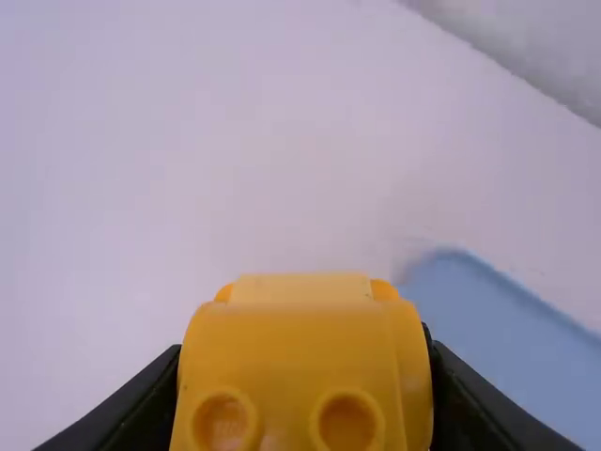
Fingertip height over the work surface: 13 cm
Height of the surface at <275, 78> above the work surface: 0 cm
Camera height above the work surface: 23 cm
